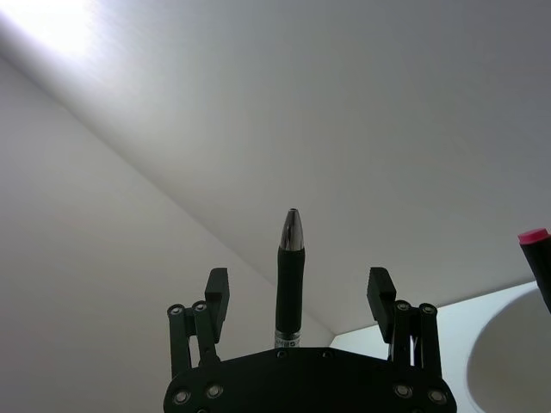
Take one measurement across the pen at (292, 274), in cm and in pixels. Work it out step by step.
Physical span ~ 1.1 cm
Edge pixels: (277, 274), (303, 274)
Span in pixels = 303 - 277 = 26 px
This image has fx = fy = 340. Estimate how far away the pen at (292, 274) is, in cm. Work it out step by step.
Distance = focal length * physical span / span in pixels = 340 * 1.1 / 26 = 14.4 cm
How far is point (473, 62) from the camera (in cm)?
28.7
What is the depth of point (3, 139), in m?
0.841
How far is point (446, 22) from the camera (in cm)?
27.9
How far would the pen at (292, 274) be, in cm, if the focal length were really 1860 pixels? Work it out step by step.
Distance = focal length * physical span / span in pixels = 1860 * 1.1 / 26 = 78.7 cm
